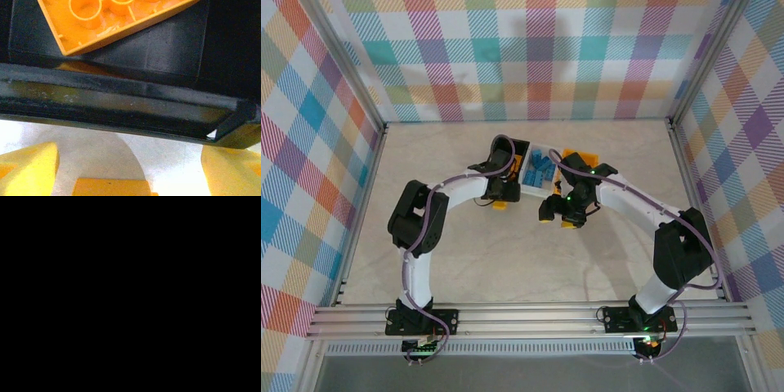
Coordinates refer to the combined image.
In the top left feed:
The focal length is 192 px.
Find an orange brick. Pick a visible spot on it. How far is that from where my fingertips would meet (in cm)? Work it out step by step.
Where the fingertips would meet: at (130, 151), depth ≈ 9.3 cm
Orange brick: at (110, 187), depth ≈ 9.8 cm
Ahead = object depth − fingertip depth = 9.8 − 9.3 = 0.5 cm
Right of the fingertips ≈ -1.0 cm
Down from the fingertips ≈ 2.0 cm
Straight-line distance = √(ahead² + right² + down²) = √(0.5² + (-1.0)² + 2.0²) = 2.3 cm
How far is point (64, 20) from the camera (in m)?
0.080
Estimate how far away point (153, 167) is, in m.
0.105
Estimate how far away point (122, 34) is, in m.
0.087
